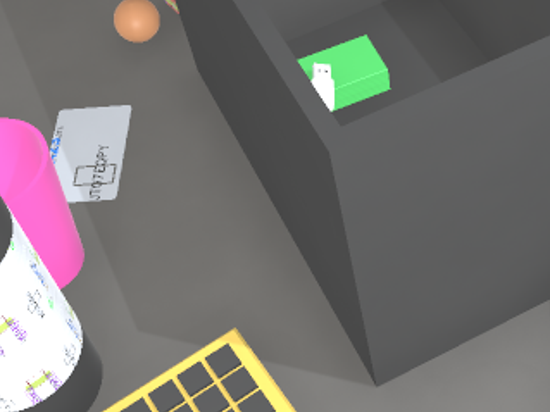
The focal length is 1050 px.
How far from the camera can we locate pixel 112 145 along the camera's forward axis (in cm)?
76.7

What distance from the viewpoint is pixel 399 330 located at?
58.1 centimetres

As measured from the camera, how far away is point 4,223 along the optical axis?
53.0 centimetres

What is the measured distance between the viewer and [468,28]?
0.766 metres

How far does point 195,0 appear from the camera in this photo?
0.641 metres

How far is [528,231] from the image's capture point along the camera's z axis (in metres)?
0.562
